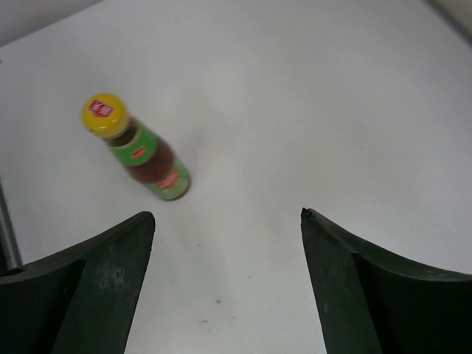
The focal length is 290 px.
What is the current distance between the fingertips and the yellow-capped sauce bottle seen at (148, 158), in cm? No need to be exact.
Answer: 15 cm
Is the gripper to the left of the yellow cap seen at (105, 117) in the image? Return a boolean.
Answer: False
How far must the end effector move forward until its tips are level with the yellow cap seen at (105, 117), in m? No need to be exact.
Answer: 0.09 m
